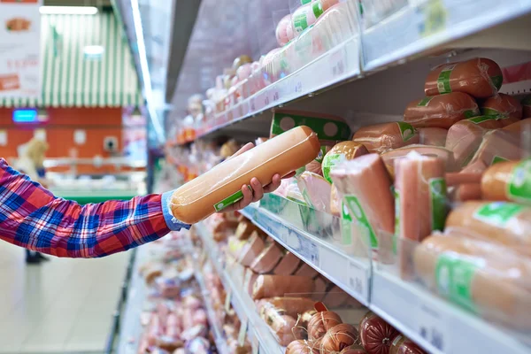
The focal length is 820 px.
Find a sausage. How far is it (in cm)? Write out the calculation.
Pixel: (242, 173)
Opposite edges: (172, 211), (315, 135)
Size in pixels = √((315 - 172)² + (211 - 135)²) = 162 px
Real size ≈ 28.1 cm
Depth = focal length · real size / size in pixels = 820 · 28.1 / 162 = 142.2 cm
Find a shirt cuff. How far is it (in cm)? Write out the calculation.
Pixel: (169, 215)
Opposite edges: (163, 194), (178, 230)
Size in pixels = √((178 - 163)² + (230 - 194)²) = 39 px
Real size ≈ 7.7 cm
Depth = focal length · real size / size in pixels = 820 · 7.7 / 39 = 161.9 cm
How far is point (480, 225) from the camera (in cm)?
99.1
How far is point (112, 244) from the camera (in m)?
1.656
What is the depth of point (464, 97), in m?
1.343
